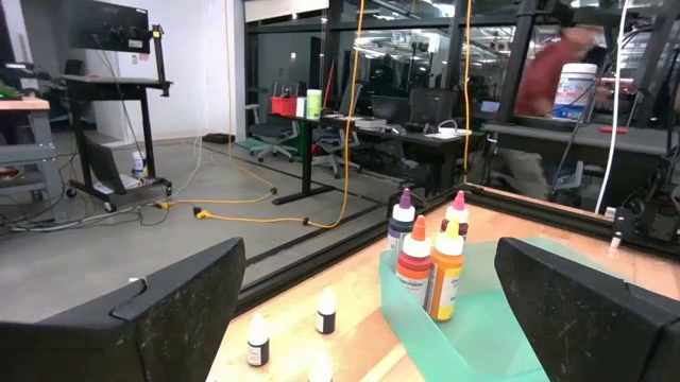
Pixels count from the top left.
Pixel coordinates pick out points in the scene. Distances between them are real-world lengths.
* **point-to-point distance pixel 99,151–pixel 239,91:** 2.27 m
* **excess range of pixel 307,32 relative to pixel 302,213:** 1.23 m
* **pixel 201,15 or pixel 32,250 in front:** Pixel 32,250
